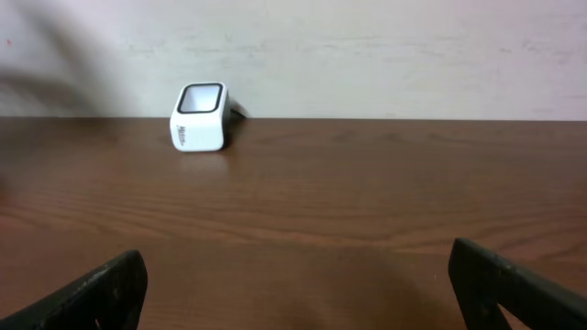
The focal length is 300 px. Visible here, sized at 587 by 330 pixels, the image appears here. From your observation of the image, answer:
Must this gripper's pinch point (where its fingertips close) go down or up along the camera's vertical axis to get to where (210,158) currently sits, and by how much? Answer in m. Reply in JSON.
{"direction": "up", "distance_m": 0.044}

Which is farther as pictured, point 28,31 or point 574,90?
point 28,31

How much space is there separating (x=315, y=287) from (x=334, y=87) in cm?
38.8

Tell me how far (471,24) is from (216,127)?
440 mm

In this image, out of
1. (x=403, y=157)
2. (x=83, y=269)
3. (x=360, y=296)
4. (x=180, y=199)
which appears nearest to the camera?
(x=360, y=296)

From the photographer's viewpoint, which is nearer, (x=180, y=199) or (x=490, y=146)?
(x=180, y=199)

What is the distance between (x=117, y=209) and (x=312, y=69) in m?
0.39

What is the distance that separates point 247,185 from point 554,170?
0.43 m

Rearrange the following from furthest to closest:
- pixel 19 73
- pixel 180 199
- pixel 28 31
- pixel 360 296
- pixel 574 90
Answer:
pixel 19 73 → pixel 28 31 → pixel 574 90 → pixel 180 199 → pixel 360 296

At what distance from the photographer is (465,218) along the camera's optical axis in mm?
336

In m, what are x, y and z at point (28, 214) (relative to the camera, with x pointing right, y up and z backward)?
(-0.345, -0.067, -0.387)

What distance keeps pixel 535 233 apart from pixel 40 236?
55.8 centimetres

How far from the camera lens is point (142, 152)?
1.705 ft

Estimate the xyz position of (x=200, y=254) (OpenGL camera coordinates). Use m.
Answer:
(-0.096, -0.097, -0.316)

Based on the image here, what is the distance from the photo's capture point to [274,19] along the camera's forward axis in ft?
1.66

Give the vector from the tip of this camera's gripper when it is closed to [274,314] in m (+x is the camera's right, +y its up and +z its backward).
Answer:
(-0.014, -0.095, -0.159)

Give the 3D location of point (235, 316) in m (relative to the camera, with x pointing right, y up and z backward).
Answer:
(-0.048, -0.132, -0.255)

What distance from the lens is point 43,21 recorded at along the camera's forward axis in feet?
1.87

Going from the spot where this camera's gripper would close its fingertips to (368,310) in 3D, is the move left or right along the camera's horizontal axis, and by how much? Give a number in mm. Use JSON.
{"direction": "right", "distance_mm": 66}

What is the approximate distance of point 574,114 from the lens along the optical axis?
527 millimetres

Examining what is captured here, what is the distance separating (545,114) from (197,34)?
0.65 metres

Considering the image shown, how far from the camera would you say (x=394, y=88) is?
54.3 centimetres

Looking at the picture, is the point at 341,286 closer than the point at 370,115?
Yes

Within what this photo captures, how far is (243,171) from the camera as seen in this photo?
450 mm

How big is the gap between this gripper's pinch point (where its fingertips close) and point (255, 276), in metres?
0.21

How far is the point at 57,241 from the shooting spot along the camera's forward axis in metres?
0.34

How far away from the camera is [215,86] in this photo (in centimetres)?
52.2
